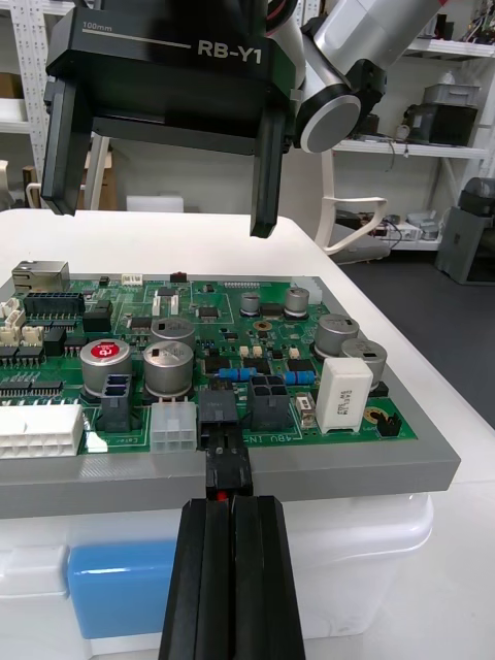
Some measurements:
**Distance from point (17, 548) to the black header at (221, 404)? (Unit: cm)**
9.5

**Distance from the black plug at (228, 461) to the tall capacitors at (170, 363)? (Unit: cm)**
4.4

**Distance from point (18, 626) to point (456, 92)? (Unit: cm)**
341.0

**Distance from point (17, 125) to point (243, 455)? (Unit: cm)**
282.8

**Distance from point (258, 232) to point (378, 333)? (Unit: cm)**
38.9

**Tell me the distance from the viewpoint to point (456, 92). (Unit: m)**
2.691

